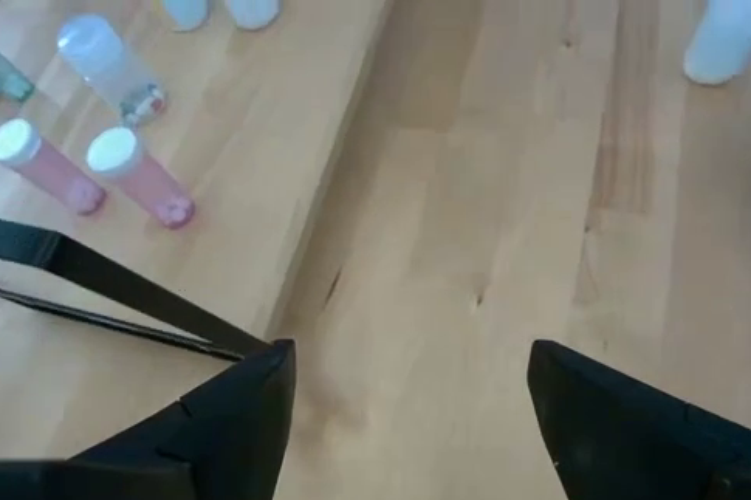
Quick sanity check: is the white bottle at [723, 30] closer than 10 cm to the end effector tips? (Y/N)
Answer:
N.
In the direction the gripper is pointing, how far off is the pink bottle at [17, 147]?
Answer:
About 17.1 cm.
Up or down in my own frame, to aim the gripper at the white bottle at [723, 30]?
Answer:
Up.
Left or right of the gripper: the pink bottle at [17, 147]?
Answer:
Left.
